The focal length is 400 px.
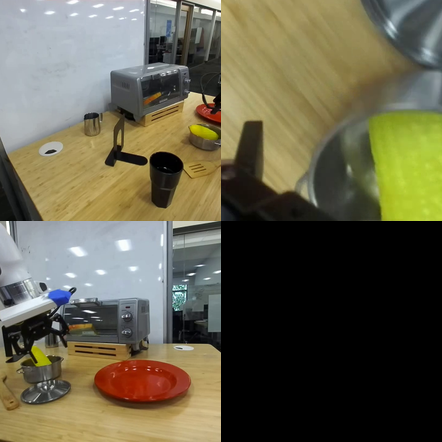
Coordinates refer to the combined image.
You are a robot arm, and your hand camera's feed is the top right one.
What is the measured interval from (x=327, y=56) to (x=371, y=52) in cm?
2.7

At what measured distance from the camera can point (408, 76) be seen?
210mm

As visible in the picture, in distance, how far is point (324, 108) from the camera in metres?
0.259

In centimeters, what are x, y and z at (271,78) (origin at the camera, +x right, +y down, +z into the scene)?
(-4.0, -2.1, 26.0)

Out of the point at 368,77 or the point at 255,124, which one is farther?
the point at 368,77

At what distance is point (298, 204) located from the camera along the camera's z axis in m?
0.096

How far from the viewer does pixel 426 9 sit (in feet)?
0.650

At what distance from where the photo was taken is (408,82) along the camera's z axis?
0.199 meters

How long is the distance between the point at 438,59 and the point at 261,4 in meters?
0.107

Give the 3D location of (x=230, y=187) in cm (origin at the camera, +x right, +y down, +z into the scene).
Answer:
(-2.8, 2.1, 10.9)

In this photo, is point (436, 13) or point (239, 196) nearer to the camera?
point (239, 196)

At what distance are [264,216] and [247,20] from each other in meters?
0.176

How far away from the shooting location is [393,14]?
0.204m

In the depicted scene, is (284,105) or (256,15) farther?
(284,105)

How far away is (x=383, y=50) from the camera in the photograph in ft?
0.741

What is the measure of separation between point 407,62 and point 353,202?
0.280 ft

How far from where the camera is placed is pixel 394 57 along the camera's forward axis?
0.227 m
